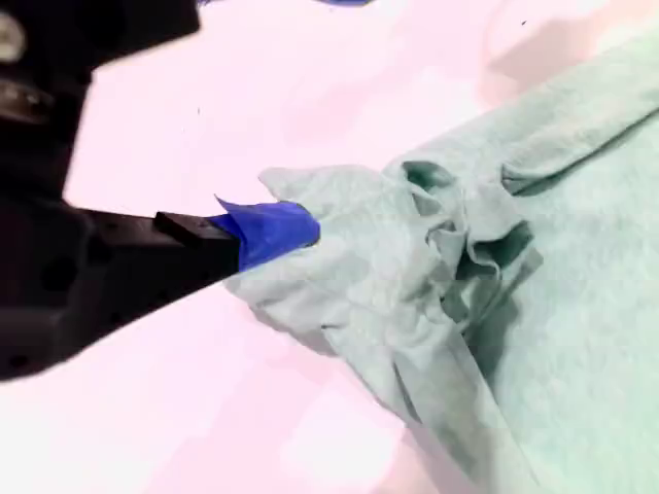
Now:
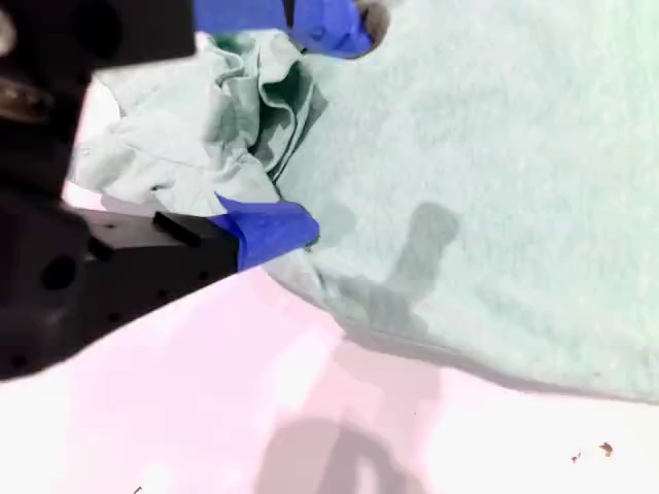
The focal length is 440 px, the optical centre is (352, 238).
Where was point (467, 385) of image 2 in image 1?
out of view
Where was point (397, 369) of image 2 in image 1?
out of view
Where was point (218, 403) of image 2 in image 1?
out of view
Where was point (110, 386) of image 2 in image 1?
out of view
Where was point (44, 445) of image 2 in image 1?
out of view
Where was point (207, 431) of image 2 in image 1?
out of view
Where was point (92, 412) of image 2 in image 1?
out of view
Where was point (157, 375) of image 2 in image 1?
out of view
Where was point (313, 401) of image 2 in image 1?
out of view
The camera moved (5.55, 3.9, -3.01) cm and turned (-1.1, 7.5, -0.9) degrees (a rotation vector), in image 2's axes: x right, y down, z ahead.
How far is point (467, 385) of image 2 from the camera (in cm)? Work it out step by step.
In image 1: out of view, so can't triangulate
Depth ≈ 12.4 cm
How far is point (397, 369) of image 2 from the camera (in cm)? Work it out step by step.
In image 1: out of view, so can't triangulate
Depth ≈ 13.7 cm
